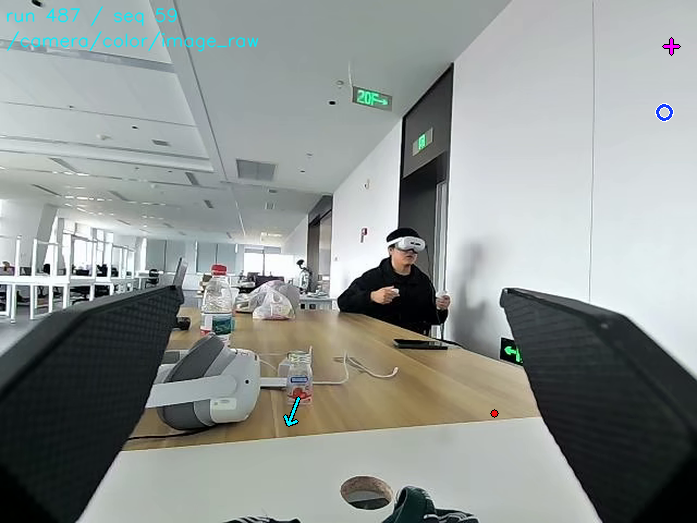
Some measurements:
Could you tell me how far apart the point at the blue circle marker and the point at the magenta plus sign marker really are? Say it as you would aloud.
twenty-two centimetres
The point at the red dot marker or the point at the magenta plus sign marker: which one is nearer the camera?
the point at the red dot marker
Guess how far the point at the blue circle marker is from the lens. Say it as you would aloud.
one hundred nine centimetres
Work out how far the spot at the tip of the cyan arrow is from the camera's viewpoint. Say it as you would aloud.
forty-four centimetres
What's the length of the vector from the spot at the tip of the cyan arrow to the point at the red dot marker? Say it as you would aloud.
thirty-one centimetres
